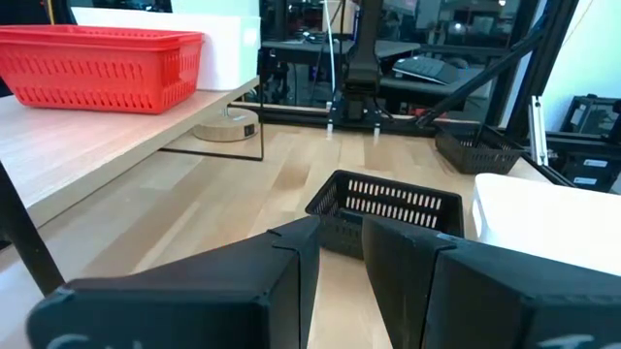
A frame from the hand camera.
### Is the red basket near [97, 63] or the black basket near [389, 206] located farther from the gripper's fingertips?
The black basket

### Are the gripper's fingertips right or left of the shelf plank near [107, 145] from this viewpoint?
Right

### Which way in the image, up or down, should the robot move the red basket near [97, 63] to put it at the shelf plank near [107, 145]?
Down

### For the black basket near [389, 206] to reach the shelf plank near [107, 145], which depth direction relative to the camera is needed: farther or closer?
Closer

